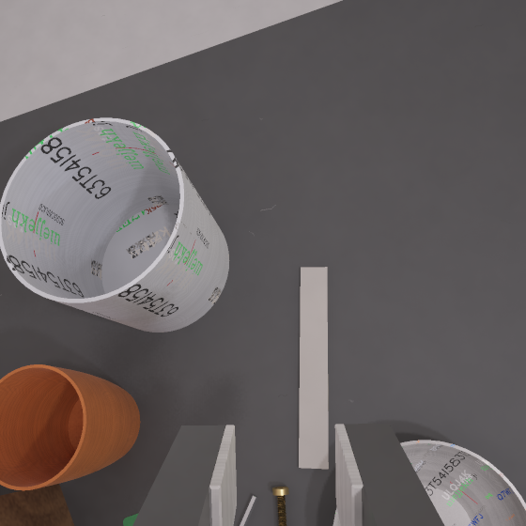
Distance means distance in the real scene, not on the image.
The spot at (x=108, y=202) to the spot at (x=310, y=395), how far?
Approximately 21.6 cm.
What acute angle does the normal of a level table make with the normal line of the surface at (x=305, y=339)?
Approximately 0 deg.
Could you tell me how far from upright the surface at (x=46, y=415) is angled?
Approximately 6 deg.
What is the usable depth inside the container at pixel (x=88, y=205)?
Approximately 12.8 cm.
